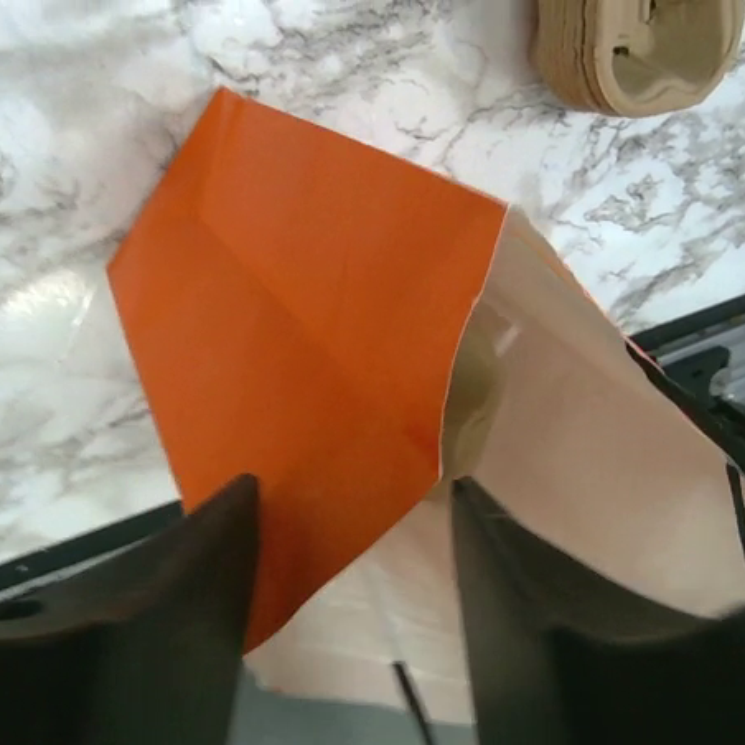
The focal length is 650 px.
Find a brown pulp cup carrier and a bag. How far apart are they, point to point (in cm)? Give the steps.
Brown pulp cup carrier: at (633, 58), depth ≈ 36.0 cm
Bag: at (358, 333), depth ≈ 15.3 cm
Offset in the image plane ≈ 23.1 cm
Depth offset = 36.0 - 15.3 = 20.7 cm
Total distance = √(offset in the image plane² + depth offset²) = √(23.1² + 20.7²) = 31.0 cm
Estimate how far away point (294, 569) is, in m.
0.136
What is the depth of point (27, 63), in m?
0.284
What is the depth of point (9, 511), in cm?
37.1
